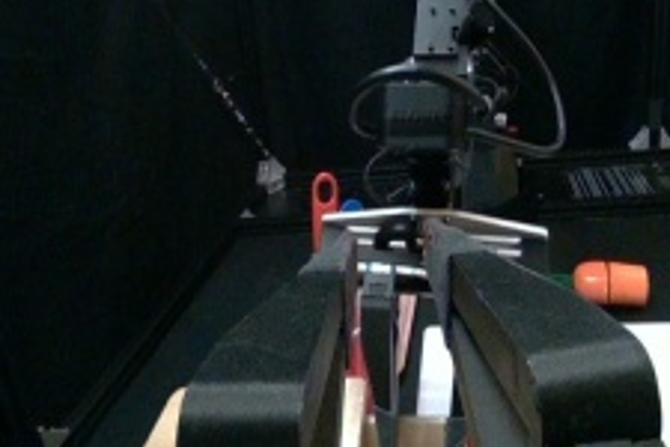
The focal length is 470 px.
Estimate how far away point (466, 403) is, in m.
0.114
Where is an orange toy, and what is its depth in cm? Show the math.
Location: (611, 281)
Endpoints: (573, 283), (647, 283)
Size in pixels = 647 - 573 = 74 px
True size ≈ 7.8 cm
Distance from the camera = focal length * true size / size in pixels = 470 * 7.8 / 74 = 49.5 cm
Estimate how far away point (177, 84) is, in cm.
68.4
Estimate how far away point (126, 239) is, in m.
0.569
